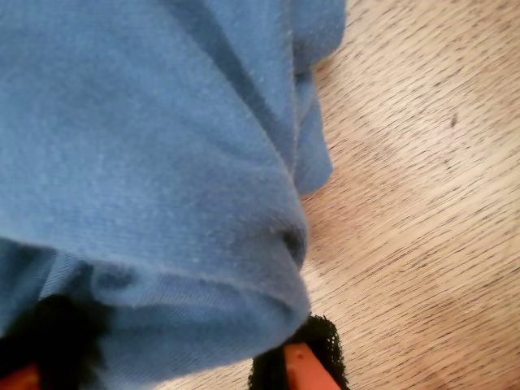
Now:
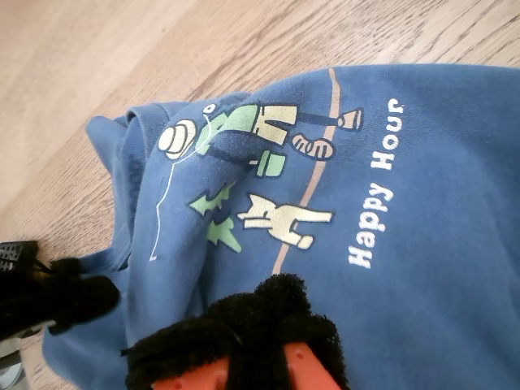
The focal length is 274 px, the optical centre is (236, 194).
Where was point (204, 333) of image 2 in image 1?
on the gripper
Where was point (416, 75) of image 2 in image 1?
moved
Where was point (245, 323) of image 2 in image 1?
on the gripper
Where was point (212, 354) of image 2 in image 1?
on the gripper
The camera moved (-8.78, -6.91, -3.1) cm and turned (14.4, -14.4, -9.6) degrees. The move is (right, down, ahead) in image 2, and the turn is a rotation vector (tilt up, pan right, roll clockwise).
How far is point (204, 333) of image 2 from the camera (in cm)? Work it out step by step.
Match in image 1: it moves with the camera, so can't triangulate
Depth ~ 6.7 cm
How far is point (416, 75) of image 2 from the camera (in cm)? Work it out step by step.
Match in image 1: it moved, so can't triangulate
Depth ~ 11.0 cm
